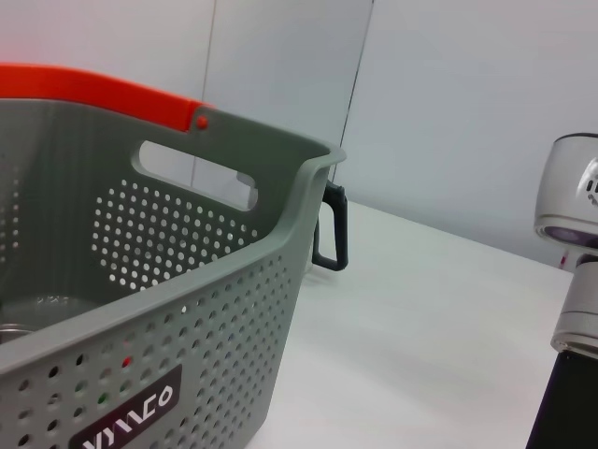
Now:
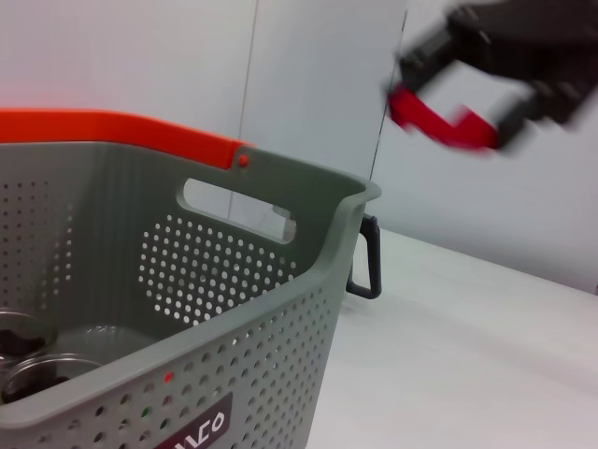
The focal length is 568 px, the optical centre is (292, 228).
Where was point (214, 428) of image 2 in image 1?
[161, 403]
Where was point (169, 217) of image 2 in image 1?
[124, 182]
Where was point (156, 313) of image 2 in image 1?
[111, 283]
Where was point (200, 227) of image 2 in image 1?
[157, 193]
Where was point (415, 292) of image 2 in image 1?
[381, 264]
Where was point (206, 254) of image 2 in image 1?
[163, 222]
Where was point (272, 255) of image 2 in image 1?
[232, 223]
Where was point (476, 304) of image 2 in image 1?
[442, 276]
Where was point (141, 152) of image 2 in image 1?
[93, 112]
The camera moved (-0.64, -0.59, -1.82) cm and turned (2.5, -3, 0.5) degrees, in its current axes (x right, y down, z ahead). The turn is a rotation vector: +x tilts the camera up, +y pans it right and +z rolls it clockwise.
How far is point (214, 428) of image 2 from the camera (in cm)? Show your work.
Same point in image 1: (161, 403)
Lens distortion: small
Without the rotation = (161, 403) rotated by (-2.5, 3, -0.5) degrees = (192, 430)
Disparity in x = 192 − 214 = -22 px
Pixels from centre = 192 − 292 = -100 px
Depth = (focal length × move right − pixels from centre × move ahead) ÷ disparity = (568 × (-0.64) − (-100) × (-1.82)) ÷ (-22) = (-363.52 − 182) ÷ (-22) = -545.52 ÷ (-22) = 24.8 cm
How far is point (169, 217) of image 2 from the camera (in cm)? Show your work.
Same point in image 1: (124, 182)
Lens distortion: small
Without the rotation = (124, 182) rotated by (-2.5, 3, -0.5) degrees = (156, 209)
Disparity in x = 156 − 169 = -13 px
Pixels from centre = 156 − 292 = -136 px
Depth = (focal length × move right − pixels from centre × move ahead) ÷ disparity = (568 × (-0.64) − (-136) × (-1.82)) ÷ (-13) = (-363.52 − 247.52) ÷ (-13) = -611.04 ÷ (-13) = 47.0 cm
